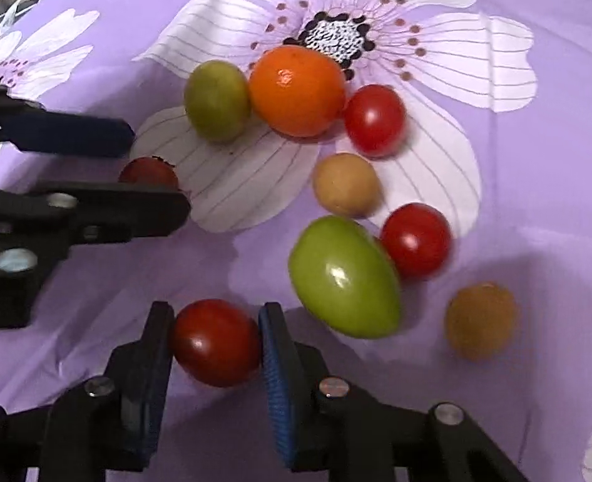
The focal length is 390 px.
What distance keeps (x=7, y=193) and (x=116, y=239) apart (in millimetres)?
37

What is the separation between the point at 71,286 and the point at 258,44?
16.8 cm

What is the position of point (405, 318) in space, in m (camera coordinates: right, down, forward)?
(0.040, 0.028, 0.134)

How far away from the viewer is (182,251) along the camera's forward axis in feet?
0.506

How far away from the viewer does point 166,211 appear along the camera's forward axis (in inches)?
4.84

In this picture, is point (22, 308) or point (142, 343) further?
point (142, 343)

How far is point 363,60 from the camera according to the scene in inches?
7.62

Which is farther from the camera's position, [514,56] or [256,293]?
[514,56]

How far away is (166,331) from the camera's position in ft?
0.331

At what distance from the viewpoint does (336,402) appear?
0.250ft

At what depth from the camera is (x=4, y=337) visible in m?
0.110

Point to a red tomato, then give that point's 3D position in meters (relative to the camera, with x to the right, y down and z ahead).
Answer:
(216, 341), at (-0.021, 0.028, 0.103)

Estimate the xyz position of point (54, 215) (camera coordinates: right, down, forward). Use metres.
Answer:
(-0.059, -0.006, 0.082)

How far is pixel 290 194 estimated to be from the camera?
16.7 cm

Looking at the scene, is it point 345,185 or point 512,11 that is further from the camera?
point 512,11

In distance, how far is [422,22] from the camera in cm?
18.8

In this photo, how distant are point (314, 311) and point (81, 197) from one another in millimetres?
81

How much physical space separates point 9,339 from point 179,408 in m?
0.069
